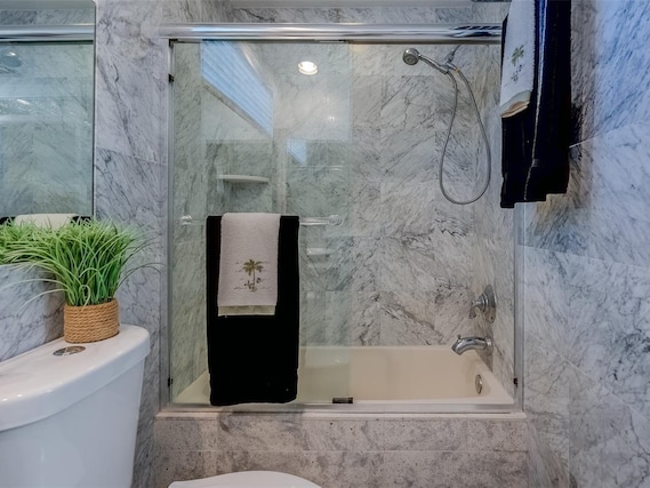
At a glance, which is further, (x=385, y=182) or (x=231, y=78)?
(x=385, y=182)

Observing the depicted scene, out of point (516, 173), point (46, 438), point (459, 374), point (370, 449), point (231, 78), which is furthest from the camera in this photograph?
point (459, 374)

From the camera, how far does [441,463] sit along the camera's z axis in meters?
1.14

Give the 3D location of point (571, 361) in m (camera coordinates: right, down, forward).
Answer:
(0.69, 0.33, 0.89)

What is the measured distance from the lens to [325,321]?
1433mm

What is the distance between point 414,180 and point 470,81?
576 millimetres

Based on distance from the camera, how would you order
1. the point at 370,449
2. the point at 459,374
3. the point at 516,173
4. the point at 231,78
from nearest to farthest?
the point at 516,173
the point at 370,449
the point at 231,78
the point at 459,374

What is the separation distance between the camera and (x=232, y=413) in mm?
1214

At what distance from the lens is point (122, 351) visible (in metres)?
0.77

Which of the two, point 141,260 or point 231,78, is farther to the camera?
point 231,78

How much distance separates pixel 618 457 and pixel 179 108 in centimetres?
172

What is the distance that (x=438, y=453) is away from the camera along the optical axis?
114 centimetres

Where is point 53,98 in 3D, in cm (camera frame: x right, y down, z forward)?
(-70, -38, 89)

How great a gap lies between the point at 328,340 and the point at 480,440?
0.67 m

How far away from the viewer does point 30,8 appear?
0.83 meters

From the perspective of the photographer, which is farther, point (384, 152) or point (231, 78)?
point (384, 152)

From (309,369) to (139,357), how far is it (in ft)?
2.22

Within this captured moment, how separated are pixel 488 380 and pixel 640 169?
106cm

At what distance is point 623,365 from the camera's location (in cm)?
70

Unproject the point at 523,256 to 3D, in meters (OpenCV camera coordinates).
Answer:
(0.74, 0.05, 1.19)

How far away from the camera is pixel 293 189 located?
1434 millimetres

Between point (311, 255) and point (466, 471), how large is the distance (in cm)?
97

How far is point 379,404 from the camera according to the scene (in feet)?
3.97
